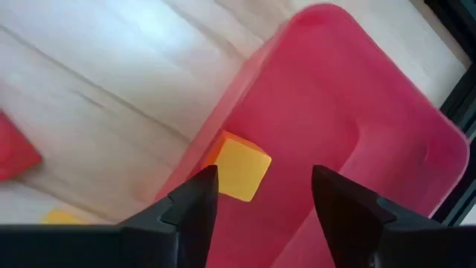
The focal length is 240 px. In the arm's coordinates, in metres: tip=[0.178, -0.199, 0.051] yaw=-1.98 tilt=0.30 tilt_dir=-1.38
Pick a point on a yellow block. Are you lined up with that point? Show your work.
Yellow block: at (239, 176)
Spot straight below the gripper: (248, 158)
Offset right in the picture ≈ -0.005 m
Offset up in the picture ≈ -0.010 m
Picture right, in the arm's axes = (cos(yaw), sin(yaw)) = (cos(-1.98), sin(-1.98)) = (-0.398, -0.917)
Picture up, in the arm's axes = (-sin(yaw), cos(yaw)) = (0.917, -0.398)
Move = offset right × picture right + offset up × picture up = -0.005 × (-0.398, -0.917) + (-0.010) × (0.917, -0.398) = (-0.007, 0.009) m
New position = tip + move = (0.178, -0.199) + (-0.007, 0.009) = (0.171, -0.190) m
Distance to move = √((-0.007)² + 0.009²) = 0.011 m
Lined up (within 0.02 m)? 0.011 < 0.02, so yes
